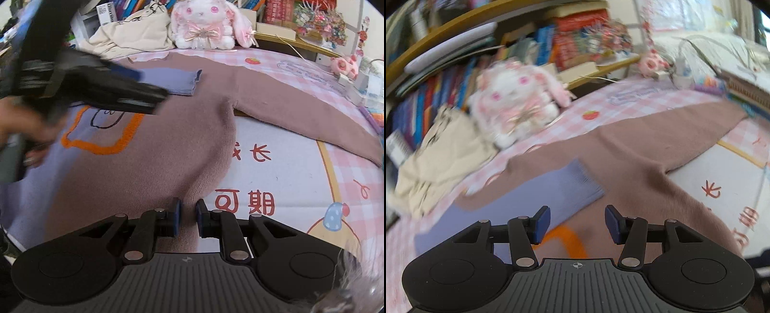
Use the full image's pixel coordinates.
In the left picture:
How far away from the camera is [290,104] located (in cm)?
23.8

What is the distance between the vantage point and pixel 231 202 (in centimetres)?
16.8

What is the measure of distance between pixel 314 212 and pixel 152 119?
22.9cm

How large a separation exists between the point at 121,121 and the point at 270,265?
0.246m

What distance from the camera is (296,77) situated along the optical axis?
1.009 ft

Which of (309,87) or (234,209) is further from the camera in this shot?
(309,87)

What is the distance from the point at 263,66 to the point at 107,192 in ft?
1.262

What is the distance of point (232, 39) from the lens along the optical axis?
1.201 ft

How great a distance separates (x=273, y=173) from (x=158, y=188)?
12.4 cm

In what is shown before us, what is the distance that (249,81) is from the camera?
272 mm

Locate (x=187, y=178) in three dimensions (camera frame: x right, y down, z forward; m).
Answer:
(0.001, 0.017, 0.168)

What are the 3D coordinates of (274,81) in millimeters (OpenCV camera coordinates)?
(161, -143, 275)

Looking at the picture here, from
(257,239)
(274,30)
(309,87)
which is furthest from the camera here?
(274,30)

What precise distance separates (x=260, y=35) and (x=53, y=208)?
1.949ft

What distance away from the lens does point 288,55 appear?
38.3 cm

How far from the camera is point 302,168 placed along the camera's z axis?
18.1 centimetres

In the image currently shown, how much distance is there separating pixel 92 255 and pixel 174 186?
0.114 metres

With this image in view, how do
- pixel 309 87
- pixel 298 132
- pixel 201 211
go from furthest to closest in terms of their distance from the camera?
pixel 309 87, pixel 298 132, pixel 201 211

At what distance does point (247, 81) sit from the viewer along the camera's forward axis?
271 millimetres

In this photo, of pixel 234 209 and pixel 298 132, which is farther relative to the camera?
pixel 298 132

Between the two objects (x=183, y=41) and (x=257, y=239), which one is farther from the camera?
(x=183, y=41)

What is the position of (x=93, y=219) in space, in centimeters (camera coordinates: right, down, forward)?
(-8.5, 5.5, 14.4)

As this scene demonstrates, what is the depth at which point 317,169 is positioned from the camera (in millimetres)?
177
